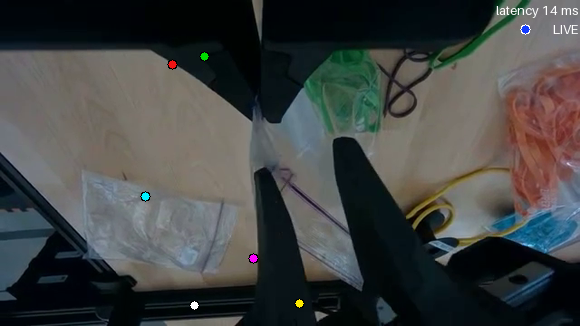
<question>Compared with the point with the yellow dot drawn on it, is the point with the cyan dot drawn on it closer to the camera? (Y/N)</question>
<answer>N.</answer>
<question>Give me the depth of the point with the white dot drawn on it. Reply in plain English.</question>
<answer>The distance from the camera to the point with the white dot drawn on it is 456mm.</answer>
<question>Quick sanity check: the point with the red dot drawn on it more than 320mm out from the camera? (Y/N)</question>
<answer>N.</answer>
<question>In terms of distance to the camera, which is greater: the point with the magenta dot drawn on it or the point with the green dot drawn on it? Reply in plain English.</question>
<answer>In terms of distance to the camera, between the point with the magenta dot drawn on it and the point with the green dot drawn on it the larger belongs to the point with the magenta dot drawn on it.</answer>
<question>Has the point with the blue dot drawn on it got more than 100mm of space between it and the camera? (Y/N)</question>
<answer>Y.</answer>
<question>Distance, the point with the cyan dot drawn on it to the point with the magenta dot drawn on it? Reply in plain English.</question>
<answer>The point with the cyan dot drawn on it and the point with the magenta dot drawn on it sit about 173mm from each other.</answer>
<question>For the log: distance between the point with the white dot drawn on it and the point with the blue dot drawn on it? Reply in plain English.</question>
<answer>The Euclidean distance from the point with the white dot drawn on it to the point with the blue dot drawn on it measures 513mm.</answer>
